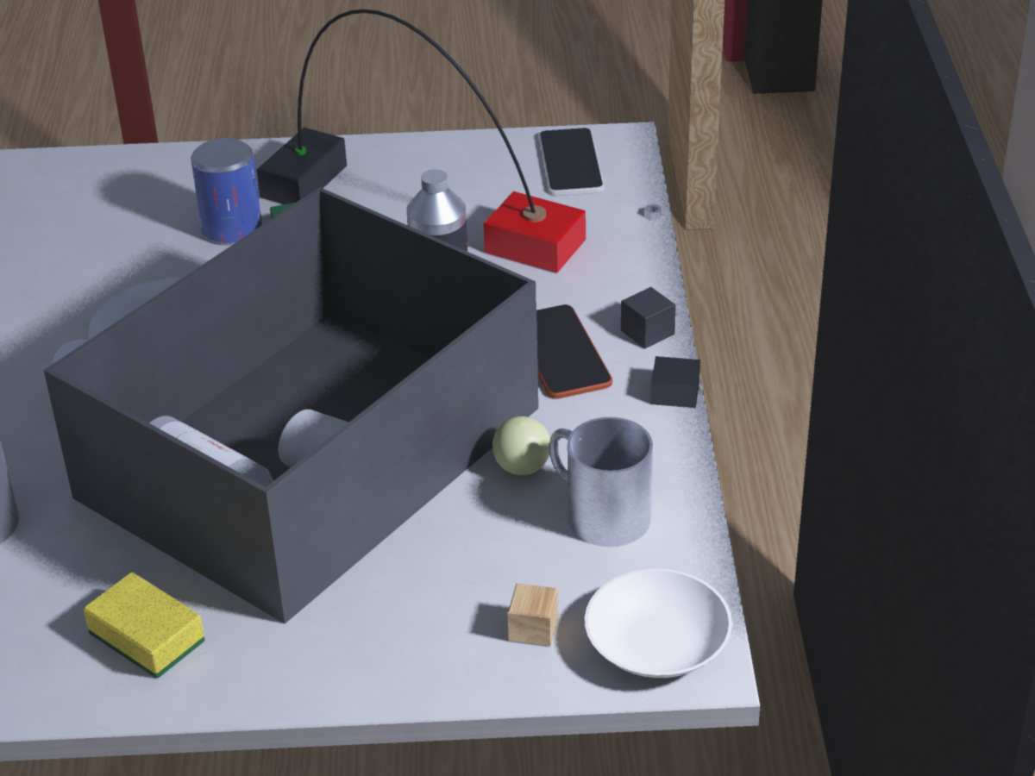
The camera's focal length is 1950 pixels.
Query: Give your best guess for how wide the block at <533, 614> is.
Result: Close to 0.05 m.
Query: the sponge at <144, 624>, width
Result: 0.07 m or so.
Query: Do you think the sponge at <144, 624> or the phone at <567, 354> is closer to the camera?
Result: The sponge is nearer the lens.
Query: What is the true 3D distance from the phone at <567, 354> to the block at <533, 614>?
Result: Just about 0.43 m.
Query: Depth estimate for the block at <533, 614>, please.
Result: The camera is 1.82 m from the block at <533, 614>.
Query: Before I go further, how long is the sponge at <144, 624>?
Result: 0.10 m.
